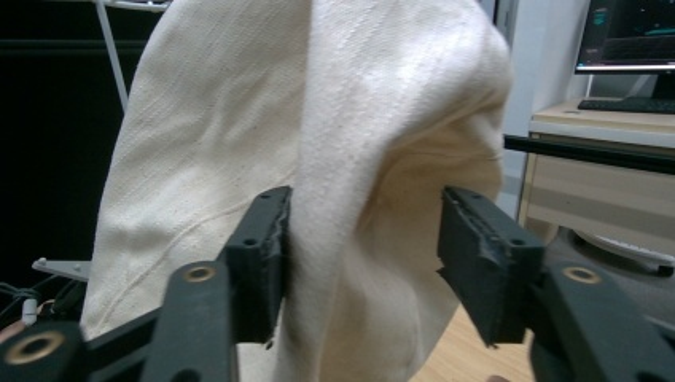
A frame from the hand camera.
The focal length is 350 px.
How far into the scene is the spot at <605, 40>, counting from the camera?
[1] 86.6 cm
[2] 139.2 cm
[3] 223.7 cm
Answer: 2
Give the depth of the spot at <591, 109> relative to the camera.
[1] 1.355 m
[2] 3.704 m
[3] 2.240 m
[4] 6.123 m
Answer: 1
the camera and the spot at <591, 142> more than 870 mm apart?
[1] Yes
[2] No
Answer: 1
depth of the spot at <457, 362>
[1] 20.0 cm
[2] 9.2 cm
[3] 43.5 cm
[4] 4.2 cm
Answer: 3
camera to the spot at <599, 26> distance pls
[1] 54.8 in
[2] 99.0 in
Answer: 1
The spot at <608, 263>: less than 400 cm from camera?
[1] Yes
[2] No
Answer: 1
